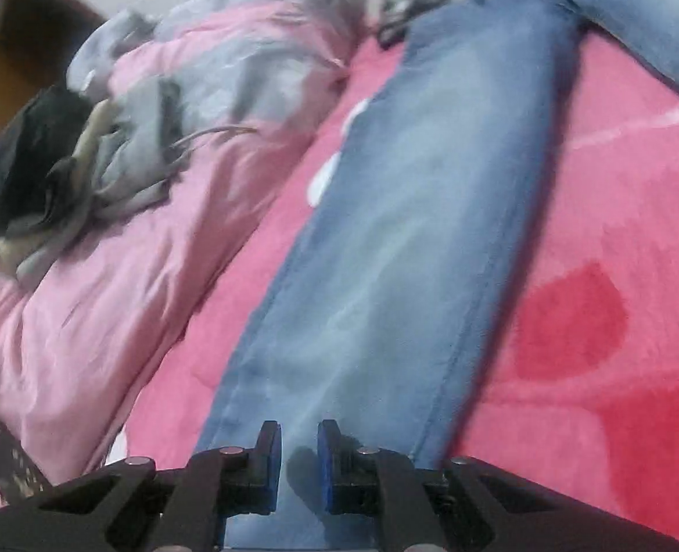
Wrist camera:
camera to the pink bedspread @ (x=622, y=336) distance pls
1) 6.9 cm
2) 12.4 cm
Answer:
2
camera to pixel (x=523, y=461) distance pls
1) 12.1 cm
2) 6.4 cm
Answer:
1
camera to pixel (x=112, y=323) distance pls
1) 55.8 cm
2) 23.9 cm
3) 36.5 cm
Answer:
3
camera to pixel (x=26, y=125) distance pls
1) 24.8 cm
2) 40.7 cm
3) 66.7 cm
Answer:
2
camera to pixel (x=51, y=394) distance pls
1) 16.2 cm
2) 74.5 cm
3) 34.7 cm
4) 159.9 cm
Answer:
3
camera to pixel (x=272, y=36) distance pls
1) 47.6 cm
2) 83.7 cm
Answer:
1
